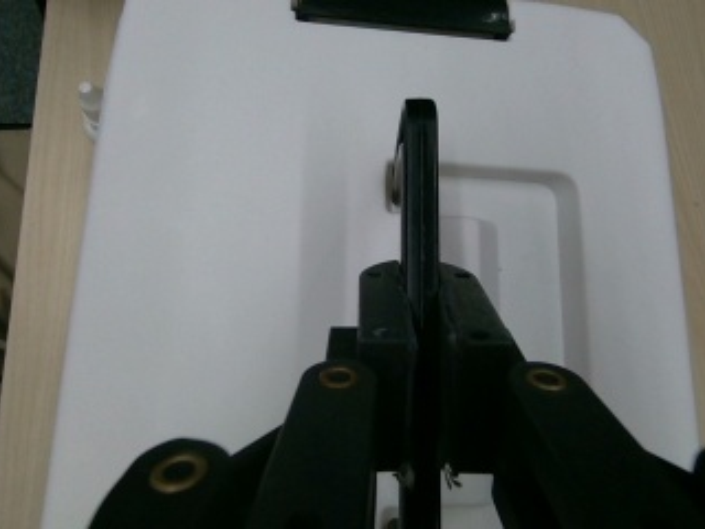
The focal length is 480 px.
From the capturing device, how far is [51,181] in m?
0.325

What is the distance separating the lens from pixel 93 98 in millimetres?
267

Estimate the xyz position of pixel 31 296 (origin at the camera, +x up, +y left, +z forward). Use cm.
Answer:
(-2.0, 20.3, 30.6)

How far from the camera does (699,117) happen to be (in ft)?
1.360

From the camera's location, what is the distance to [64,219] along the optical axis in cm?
32.0

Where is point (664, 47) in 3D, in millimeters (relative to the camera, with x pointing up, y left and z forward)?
(199, -286, 428)

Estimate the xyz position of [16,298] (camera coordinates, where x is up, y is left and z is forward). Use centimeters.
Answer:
(-2.2, 21.2, 30.5)

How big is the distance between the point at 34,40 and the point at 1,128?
2.534ft

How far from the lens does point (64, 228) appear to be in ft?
1.046

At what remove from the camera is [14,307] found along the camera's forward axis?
0.303 metres

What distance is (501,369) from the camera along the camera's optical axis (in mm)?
74

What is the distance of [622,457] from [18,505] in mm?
338

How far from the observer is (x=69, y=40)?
352mm

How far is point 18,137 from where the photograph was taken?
1.377 feet

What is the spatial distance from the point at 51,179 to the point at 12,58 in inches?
37.26
